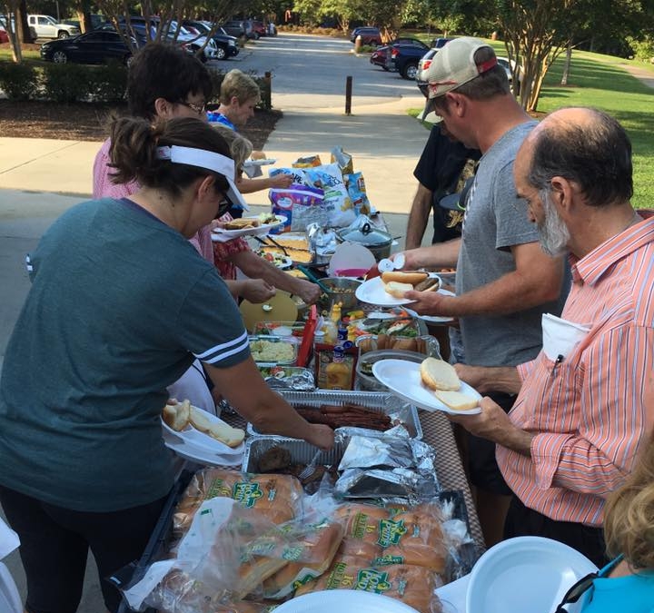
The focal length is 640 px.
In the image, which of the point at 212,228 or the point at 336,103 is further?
the point at 336,103

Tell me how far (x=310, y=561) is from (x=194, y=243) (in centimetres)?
147

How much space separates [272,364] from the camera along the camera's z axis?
9.13 ft

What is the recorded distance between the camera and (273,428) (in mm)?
1863

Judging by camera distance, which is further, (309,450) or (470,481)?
(470,481)

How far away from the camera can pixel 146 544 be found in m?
1.88

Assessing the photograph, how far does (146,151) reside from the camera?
1.68 metres

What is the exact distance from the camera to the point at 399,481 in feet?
6.56

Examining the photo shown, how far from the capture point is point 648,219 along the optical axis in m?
1.67

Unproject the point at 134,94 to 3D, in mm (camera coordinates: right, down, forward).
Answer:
(-836, -921, 2797)

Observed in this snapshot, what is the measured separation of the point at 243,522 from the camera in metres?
1.67

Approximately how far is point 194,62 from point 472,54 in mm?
1227

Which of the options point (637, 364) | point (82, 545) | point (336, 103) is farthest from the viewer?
point (336, 103)

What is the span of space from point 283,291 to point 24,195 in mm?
7100

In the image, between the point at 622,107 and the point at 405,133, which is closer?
the point at 405,133

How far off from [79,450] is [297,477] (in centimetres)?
73

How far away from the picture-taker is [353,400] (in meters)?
2.55

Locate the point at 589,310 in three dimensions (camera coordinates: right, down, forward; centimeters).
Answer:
(69, 1, 169)

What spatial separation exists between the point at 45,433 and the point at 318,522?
2.53ft

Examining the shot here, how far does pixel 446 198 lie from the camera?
4.11 m

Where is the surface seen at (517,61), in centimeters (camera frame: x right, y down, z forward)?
(514, -662, 1734)

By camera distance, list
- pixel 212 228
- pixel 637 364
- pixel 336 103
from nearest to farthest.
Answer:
pixel 637 364, pixel 212 228, pixel 336 103

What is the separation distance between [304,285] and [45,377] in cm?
191
